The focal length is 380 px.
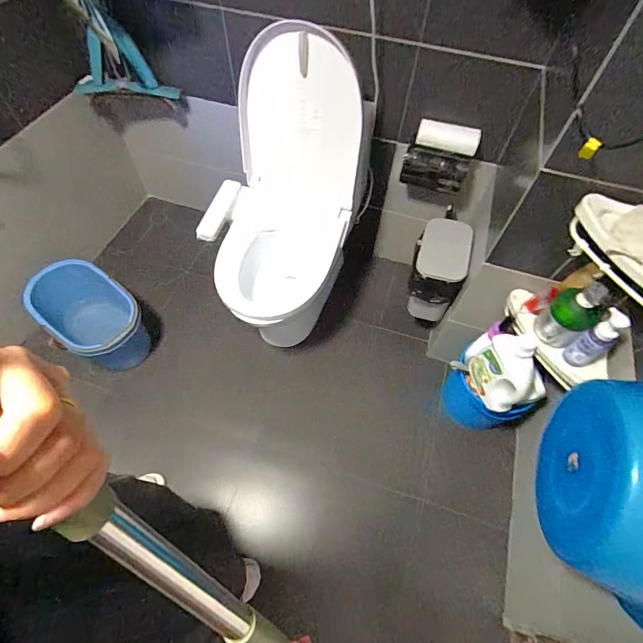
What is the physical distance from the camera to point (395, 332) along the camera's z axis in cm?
157.2

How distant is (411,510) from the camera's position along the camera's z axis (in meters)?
1.322

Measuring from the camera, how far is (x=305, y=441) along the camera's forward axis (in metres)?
1.498

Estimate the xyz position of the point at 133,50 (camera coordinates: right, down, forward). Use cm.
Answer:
(-63.6, -91.9, 127.7)

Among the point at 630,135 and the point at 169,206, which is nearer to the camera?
the point at 630,135

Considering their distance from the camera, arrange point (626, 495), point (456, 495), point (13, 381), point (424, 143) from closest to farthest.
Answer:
point (13, 381) < point (626, 495) < point (424, 143) < point (456, 495)

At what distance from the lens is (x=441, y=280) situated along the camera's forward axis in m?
1.208

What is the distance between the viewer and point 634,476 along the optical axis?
2.068 feet

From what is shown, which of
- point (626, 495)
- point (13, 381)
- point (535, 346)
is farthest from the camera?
point (535, 346)

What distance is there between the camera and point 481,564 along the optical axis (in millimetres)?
1188

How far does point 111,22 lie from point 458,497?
1.967 metres

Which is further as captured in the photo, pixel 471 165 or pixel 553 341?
pixel 471 165

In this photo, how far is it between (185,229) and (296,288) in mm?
900

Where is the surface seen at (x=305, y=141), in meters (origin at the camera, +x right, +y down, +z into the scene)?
(-0.054, -0.609, 1.278)

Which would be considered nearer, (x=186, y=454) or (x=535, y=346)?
(x=535, y=346)

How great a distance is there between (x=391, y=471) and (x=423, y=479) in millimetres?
139

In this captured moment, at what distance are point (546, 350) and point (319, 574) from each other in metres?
1.040

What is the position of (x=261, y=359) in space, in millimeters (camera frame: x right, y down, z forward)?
(-264, 167, 1650)

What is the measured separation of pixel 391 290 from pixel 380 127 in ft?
2.148

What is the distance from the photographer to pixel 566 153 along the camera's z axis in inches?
28.92

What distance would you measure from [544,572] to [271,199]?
1.453 m

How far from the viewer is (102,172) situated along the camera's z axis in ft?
5.142

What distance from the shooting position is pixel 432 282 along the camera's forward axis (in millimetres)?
1219
